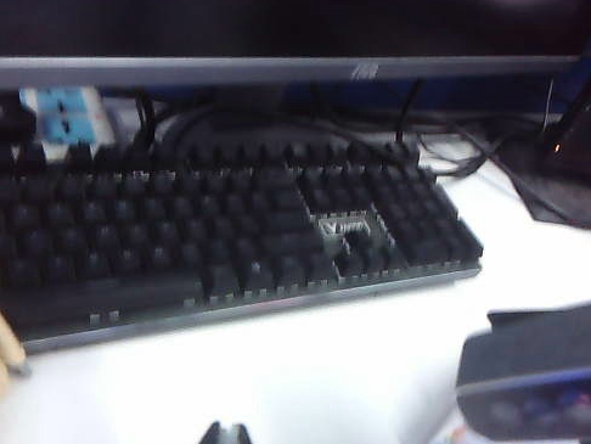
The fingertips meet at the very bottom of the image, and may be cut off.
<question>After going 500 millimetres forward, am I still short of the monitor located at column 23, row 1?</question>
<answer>no</answer>
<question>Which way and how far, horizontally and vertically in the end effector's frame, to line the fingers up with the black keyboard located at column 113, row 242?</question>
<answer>3.7 inches left / 3.9 inches down</answer>
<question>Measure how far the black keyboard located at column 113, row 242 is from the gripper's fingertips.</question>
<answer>about 10.1 inches</answer>
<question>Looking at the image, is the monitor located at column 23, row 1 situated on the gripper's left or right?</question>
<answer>left</answer>
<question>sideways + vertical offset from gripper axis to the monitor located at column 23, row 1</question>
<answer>4.1 inches left / 1.7 inches up</answer>
